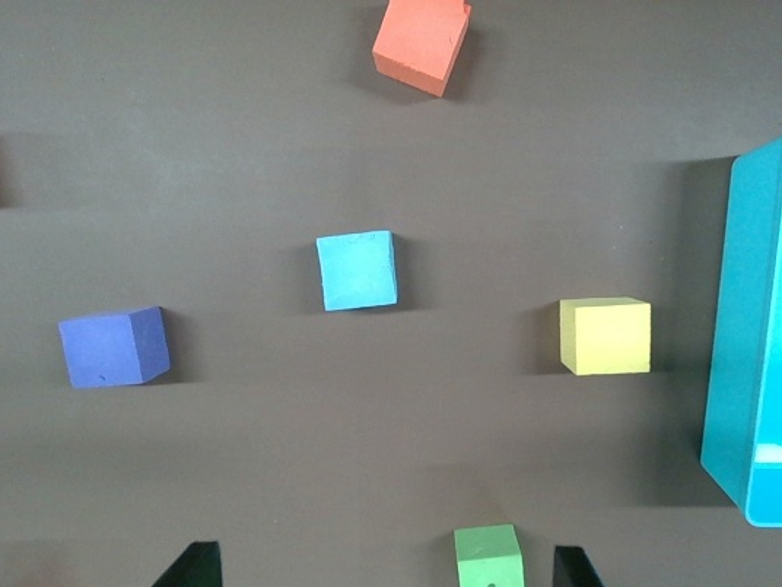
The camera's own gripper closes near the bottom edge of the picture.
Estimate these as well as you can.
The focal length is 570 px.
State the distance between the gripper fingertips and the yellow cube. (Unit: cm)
36.4
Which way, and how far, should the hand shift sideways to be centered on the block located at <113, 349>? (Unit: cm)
left by 25.5
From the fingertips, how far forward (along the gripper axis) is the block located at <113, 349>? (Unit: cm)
32.1
